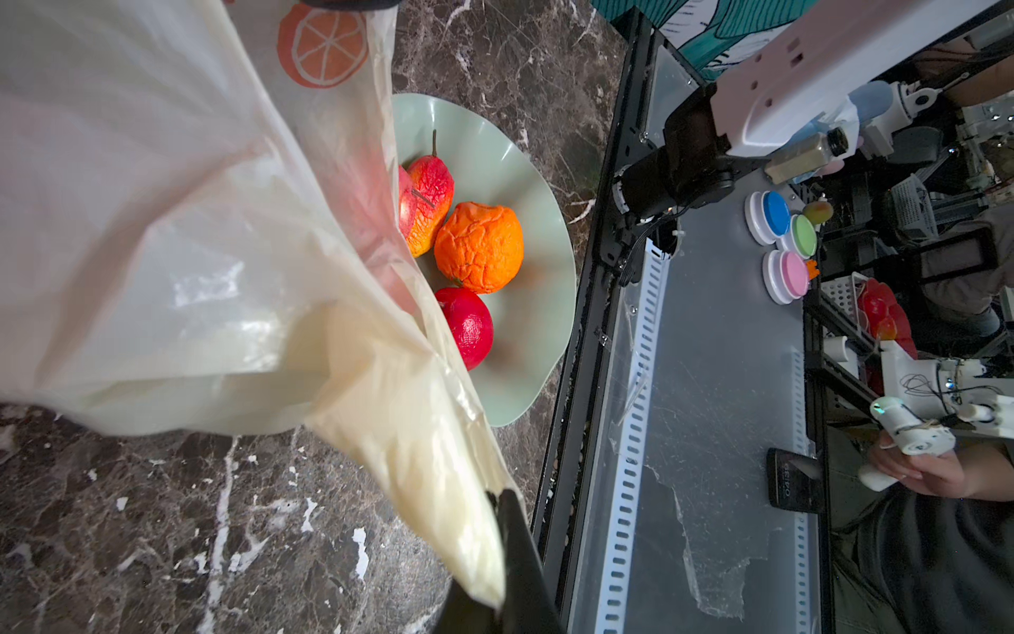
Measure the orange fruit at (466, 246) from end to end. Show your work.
Actual span ≈ 6.7 cm
Edges: (434, 242), (523, 254)
Span in pixels = √((523 − 434)² + (254 − 242)²) = 90 px
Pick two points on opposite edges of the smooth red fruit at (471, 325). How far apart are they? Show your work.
Actual span ≈ 5.2 cm
Edges: (455, 287), (485, 357)
Span in pixels = √((485 − 455)² + (357 − 287)²) = 76 px
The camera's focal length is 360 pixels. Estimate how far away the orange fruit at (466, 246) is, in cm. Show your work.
Distance from the camera = focal length × actual span / span in pixels = 360 × 6.7 / 90 = 26.8 cm
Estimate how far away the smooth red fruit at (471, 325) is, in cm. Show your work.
Distance from the camera = focal length × actual span / span in pixels = 360 × 5.2 / 76 = 24.6 cm
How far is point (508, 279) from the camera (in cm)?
27.6
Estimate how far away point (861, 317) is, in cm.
85.1
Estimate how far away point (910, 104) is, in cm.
89.9
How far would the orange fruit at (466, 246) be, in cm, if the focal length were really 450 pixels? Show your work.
Distance from the camera = focal length × actual span / span in pixels = 450 × 6.7 / 90 = 33.5 cm
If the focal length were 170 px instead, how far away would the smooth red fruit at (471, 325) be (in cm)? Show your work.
Distance from the camera = focal length × actual span / span in pixels = 170 × 5.2 / 76 = 11.6 cm
